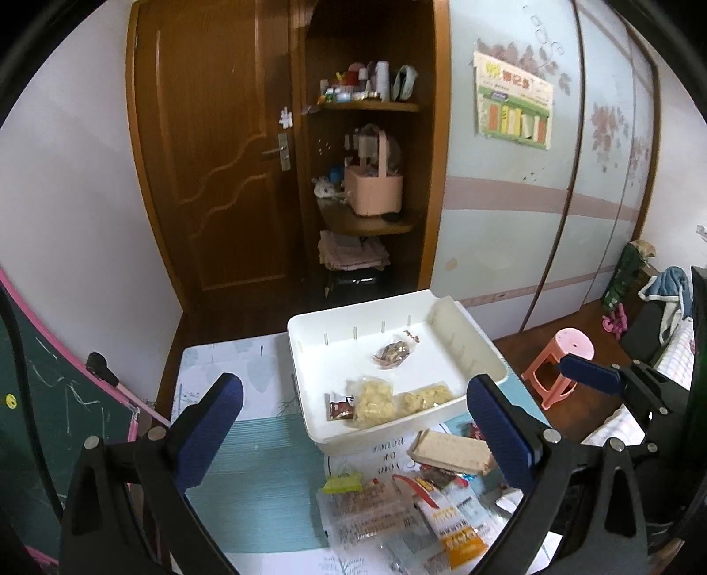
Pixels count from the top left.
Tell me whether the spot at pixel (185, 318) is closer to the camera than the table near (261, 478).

nope

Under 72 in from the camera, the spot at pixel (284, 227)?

yep

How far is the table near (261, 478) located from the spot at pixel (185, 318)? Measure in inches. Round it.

59

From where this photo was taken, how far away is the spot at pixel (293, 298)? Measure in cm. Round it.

169

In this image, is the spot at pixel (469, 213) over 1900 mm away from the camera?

nope

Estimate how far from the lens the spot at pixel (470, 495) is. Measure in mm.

275

